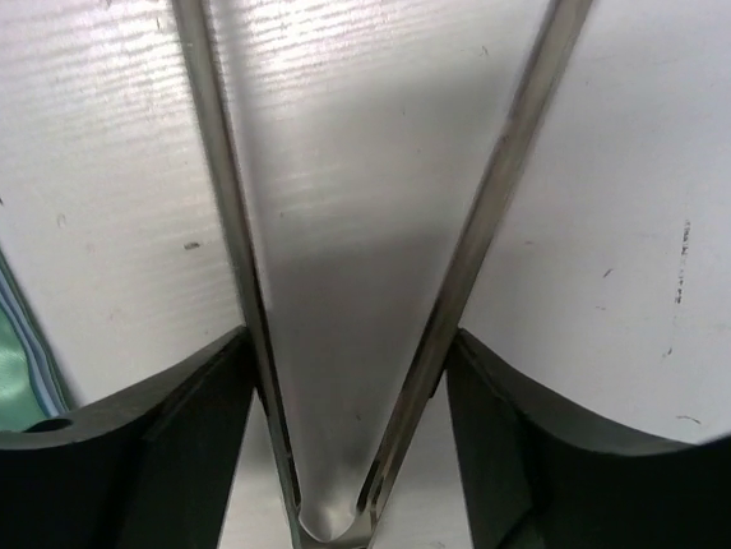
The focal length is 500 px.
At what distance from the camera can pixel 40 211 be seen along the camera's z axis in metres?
0.134

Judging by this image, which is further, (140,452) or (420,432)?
(420,432)

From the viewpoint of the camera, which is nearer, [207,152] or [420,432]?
[207,152]

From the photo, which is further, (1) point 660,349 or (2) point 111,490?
(1) point 660,349

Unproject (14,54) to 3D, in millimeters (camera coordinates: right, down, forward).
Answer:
(-85, -53, 121)

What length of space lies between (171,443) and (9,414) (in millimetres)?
97

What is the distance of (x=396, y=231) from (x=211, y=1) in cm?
7.3

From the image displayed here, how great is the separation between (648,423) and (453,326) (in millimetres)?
79

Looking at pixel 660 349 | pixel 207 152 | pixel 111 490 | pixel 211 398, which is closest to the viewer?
pixel 111 490

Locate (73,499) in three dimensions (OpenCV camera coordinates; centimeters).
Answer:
(-3.6, 2.7, 6.0)

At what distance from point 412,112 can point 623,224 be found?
6.9 cm

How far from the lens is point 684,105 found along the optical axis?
131mm

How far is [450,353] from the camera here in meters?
0.145

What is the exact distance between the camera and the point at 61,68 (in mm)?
123

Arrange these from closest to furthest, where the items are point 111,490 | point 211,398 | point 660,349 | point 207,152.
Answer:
point 111,490, point 211,398, point 207,152, point 660,349

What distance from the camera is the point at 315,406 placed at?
159 mm

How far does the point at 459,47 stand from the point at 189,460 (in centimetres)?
11.3

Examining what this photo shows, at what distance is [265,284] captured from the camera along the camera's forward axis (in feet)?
0.474

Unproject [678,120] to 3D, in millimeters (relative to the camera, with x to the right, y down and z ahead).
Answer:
(84, -41, 133)

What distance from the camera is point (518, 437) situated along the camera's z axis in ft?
0.263

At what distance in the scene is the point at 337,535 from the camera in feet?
0.588

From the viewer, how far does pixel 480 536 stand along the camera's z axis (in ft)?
0.349

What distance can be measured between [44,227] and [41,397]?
2.03 inches
